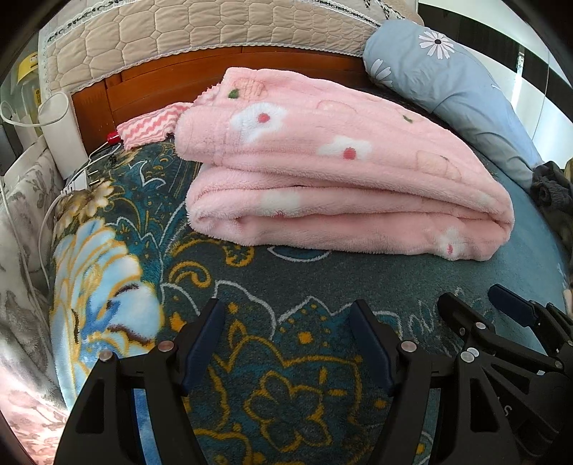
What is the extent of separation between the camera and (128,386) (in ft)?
0.18

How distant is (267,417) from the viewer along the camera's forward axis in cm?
7.8

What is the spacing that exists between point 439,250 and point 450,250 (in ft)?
0.04

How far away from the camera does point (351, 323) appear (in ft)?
0.36

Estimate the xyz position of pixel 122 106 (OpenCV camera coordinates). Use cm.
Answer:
(-28.1, -24.2, 24.2)

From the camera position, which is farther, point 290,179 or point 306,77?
point 306,77

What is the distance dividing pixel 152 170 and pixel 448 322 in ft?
0.96

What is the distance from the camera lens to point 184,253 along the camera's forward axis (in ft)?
0.45

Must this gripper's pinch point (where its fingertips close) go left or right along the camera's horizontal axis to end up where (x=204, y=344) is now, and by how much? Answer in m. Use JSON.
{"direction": "left", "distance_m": 0.033}

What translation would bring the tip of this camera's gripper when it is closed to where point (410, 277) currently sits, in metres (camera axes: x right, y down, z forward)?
(0.088, -0.013, 0.004)

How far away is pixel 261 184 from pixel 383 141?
58mm

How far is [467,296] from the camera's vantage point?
0.12 metres

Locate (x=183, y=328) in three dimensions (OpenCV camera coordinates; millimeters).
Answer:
(-44, 36, 83)

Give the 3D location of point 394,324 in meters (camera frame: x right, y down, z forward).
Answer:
(0.064, 0.046, 0.112)

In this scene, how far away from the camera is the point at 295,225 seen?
0.375ft

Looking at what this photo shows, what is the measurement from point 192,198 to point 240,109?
0.141 feet

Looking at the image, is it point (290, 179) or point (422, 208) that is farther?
point (422, 208)

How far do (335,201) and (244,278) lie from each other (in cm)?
7.0

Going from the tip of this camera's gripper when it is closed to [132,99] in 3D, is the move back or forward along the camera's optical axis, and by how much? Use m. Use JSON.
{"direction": "forward", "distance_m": 0.117}

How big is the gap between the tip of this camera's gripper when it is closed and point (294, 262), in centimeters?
2.7

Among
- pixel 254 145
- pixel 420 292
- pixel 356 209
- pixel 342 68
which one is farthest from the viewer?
pixel 342 68

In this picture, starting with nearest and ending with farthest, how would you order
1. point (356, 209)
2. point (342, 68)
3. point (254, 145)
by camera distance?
point (254, 145), point (356, 209), point (342, 68)

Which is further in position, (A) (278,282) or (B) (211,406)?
(A) (278,282)

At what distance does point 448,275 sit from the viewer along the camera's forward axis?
0.14 meters

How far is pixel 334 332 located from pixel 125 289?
0.13m

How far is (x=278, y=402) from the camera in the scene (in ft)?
0.27

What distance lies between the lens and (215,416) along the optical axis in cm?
7.5
